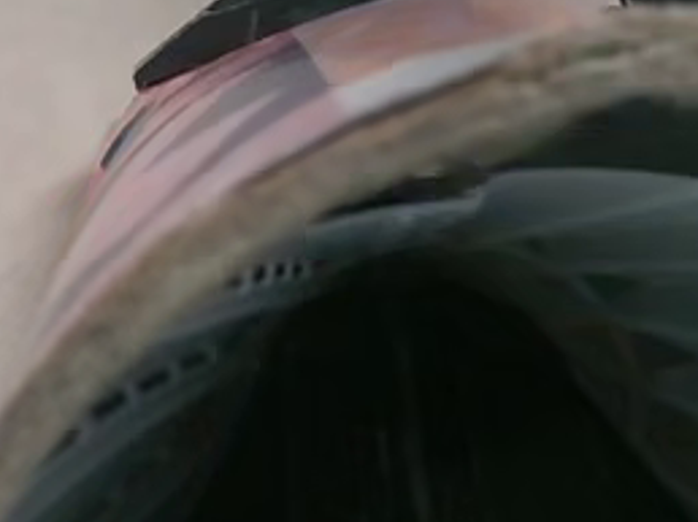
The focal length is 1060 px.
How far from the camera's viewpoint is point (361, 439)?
6.5cm

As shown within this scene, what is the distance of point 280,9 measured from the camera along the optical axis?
0.379 feet

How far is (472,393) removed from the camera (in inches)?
2.69

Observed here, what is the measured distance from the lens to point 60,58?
17.8 centimetres

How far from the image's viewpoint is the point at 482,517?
6.1 centimetres
